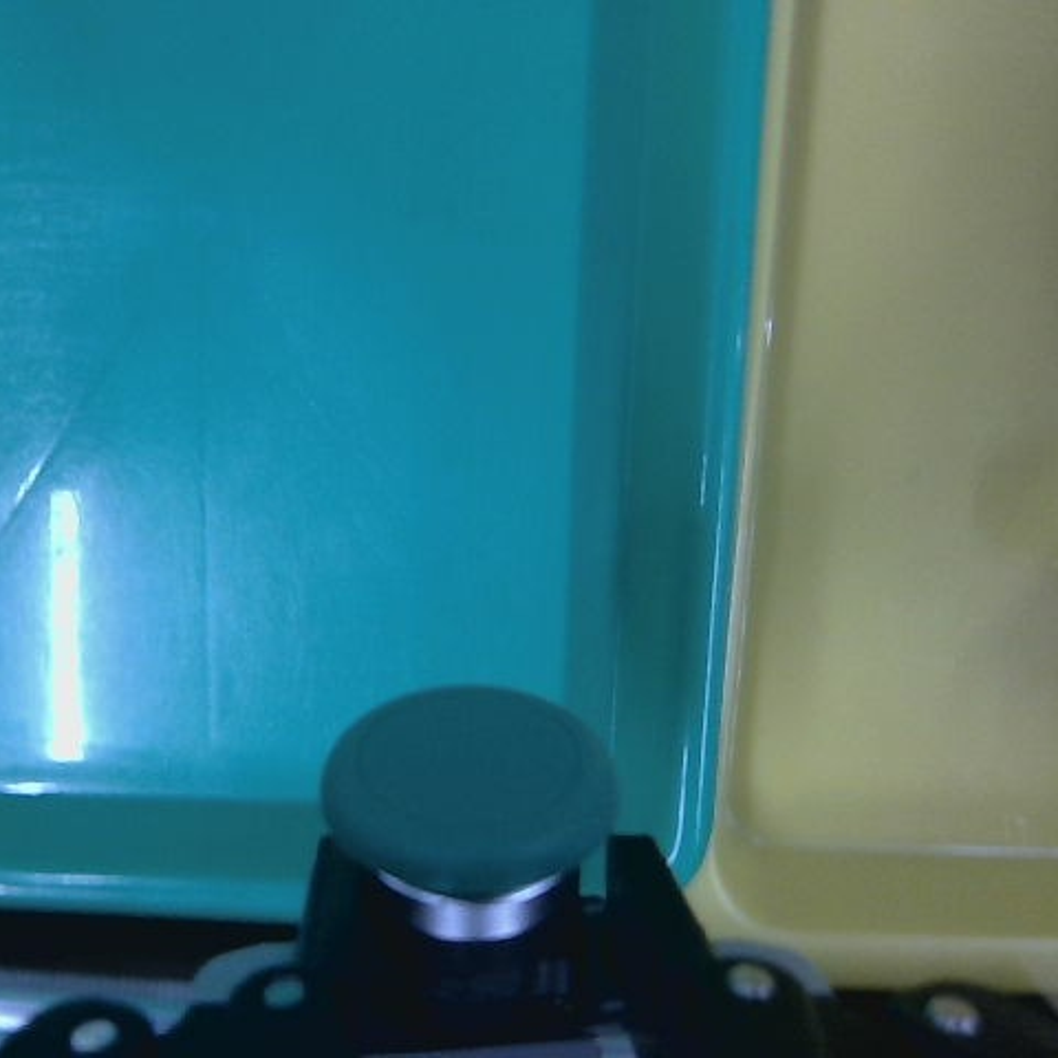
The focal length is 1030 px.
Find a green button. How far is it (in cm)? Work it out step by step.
Position in the image: (466, 792)
Opposite edges: (322, 793), (616, 793)
Span in the image = 616 - 322 = 294 px
Physical span ≈ 3.8 cm
Depth = focal length · physical span / span in the image = 1030 · 3.8 / 294 = 13.3 cm
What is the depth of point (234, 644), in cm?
26.6
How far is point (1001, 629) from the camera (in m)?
0.266
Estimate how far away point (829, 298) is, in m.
0.250
